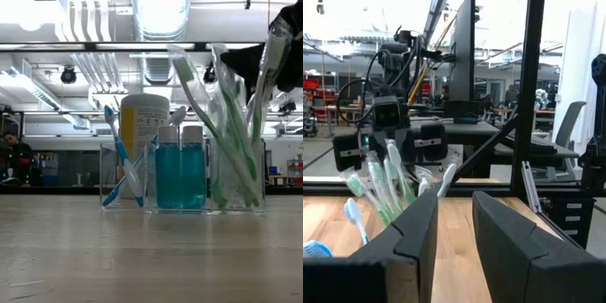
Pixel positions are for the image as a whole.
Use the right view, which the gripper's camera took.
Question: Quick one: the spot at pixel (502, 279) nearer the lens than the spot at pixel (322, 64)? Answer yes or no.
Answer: Yes

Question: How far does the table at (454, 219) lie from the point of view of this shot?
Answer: 49.5 cm, roughly.

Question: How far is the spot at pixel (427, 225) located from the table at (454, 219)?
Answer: Somewhere around 43.2 cm.

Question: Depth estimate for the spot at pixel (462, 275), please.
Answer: The depth is 36.1 cm.

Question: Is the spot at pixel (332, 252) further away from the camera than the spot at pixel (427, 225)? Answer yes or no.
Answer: Yes

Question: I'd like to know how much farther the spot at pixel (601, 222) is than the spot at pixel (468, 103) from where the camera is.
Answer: My estimate is 116.7 cm.

